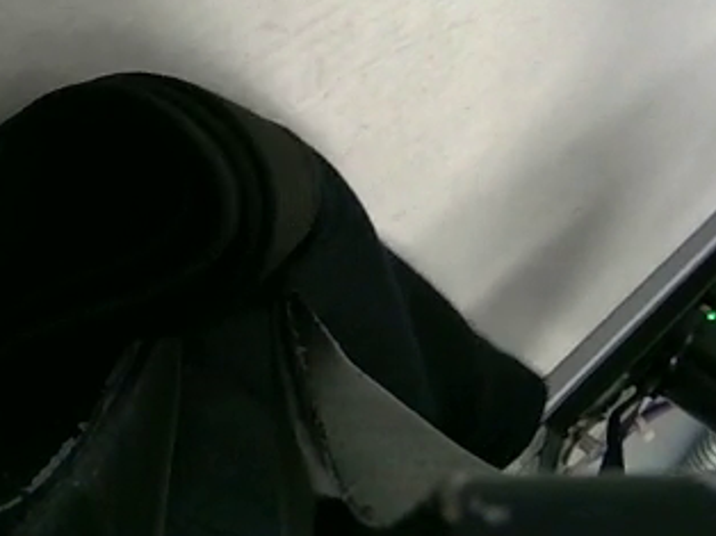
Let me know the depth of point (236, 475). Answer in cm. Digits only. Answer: 18.6
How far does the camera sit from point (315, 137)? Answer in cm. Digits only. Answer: 16.3
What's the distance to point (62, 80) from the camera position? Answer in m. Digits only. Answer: 0.115
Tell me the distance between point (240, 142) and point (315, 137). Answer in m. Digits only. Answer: 0.028
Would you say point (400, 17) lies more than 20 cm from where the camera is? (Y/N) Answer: N
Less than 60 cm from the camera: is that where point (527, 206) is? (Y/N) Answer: Y
